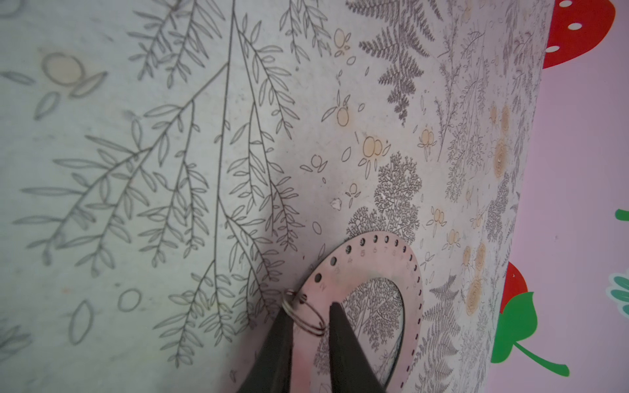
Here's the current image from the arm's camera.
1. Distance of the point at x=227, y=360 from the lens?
Somewhere near 0.088 m.
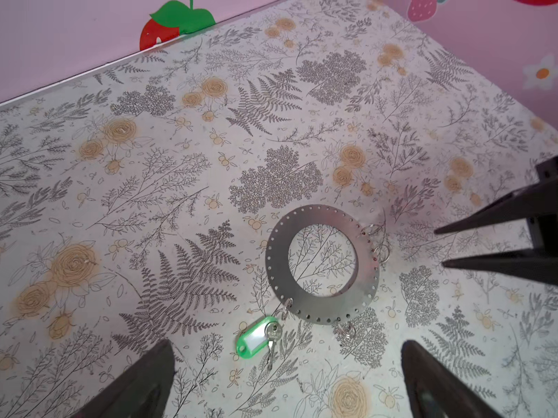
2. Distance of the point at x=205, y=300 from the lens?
Somewhere near 0.252 m.
